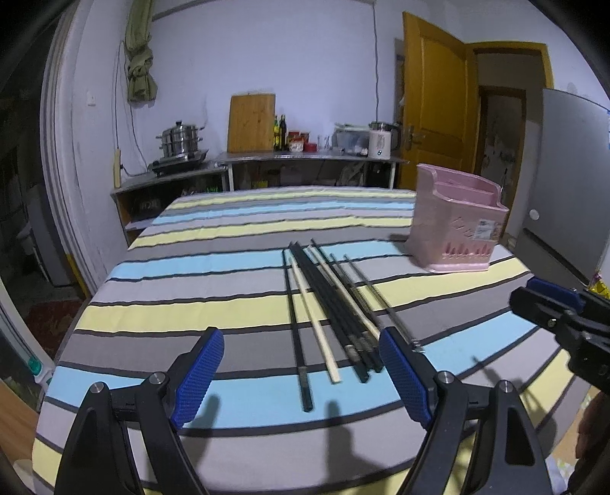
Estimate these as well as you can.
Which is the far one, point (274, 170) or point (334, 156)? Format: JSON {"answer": "point (274, 170)"}
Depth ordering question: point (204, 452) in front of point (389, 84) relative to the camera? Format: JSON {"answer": true}
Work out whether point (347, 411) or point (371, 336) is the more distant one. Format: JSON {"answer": "point (371, 336)"}
